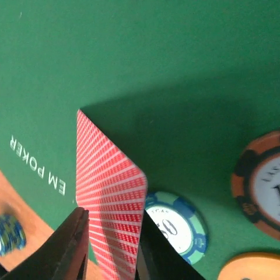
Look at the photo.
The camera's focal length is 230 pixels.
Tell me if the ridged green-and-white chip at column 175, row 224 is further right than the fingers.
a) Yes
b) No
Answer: a)
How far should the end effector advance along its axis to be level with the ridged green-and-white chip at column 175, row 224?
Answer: 0.4 inches.
